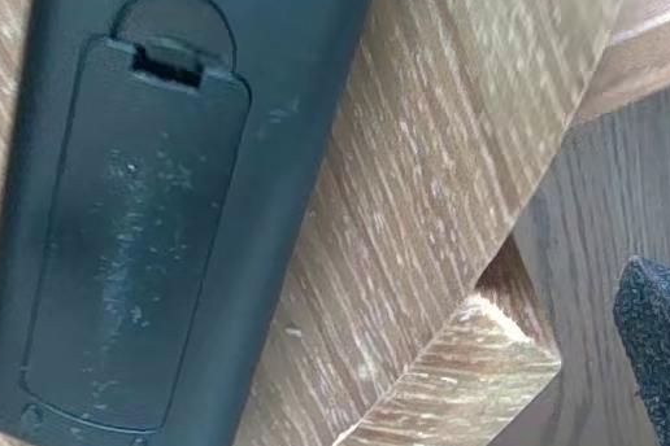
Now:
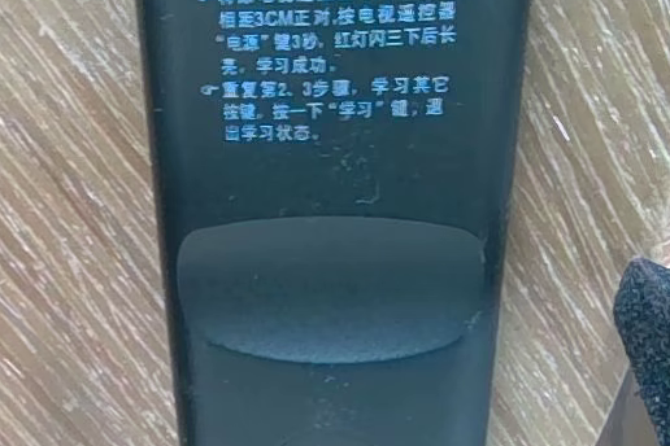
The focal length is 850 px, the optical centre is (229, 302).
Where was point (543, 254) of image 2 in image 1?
out of view
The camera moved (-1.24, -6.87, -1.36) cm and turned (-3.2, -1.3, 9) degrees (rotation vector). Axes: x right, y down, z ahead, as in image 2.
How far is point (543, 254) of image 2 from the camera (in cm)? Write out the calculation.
Match in image 1: out of view, so can't triangulate
Depth by eye ≈ 13.4 cm
